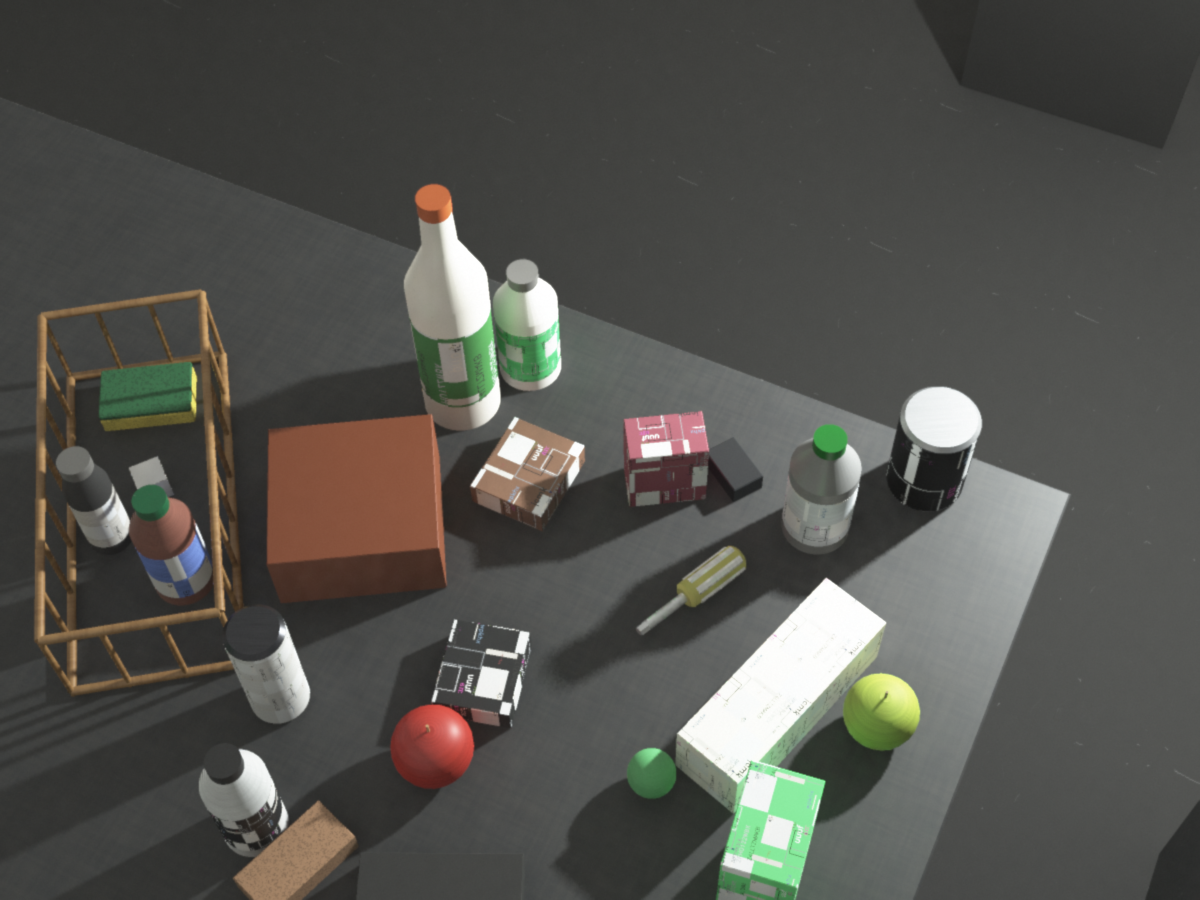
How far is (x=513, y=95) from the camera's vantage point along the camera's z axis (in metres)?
2.90

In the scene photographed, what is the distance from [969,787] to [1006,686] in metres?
0.16

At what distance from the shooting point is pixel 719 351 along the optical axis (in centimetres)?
259.2

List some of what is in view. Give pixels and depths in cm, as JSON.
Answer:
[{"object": "bottle", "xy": [242, 799], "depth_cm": 134.9}]

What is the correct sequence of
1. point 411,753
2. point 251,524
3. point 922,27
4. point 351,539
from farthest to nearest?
point 922,27 > point 251,524 > point 351,539 > point 411,753

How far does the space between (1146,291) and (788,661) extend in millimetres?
1444

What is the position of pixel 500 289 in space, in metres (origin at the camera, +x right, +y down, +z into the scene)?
(-0.096, -0.155, 1.621)

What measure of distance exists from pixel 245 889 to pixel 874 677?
561 millimetres

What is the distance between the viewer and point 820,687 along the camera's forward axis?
143.9 cm

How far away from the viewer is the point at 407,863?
1.40 m

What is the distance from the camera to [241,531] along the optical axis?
1.61 m

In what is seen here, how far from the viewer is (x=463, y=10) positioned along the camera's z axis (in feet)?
9.90

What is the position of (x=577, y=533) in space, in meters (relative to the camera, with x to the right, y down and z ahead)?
(-0.021, 0.080, 1.606)

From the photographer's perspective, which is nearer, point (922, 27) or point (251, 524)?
point (251, 524)

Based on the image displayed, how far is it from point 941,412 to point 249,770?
0.69 metres

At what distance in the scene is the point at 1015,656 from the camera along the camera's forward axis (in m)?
2.30

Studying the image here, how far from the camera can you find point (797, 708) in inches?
56.23

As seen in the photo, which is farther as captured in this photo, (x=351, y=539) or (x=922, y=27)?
(x=922, y=27)
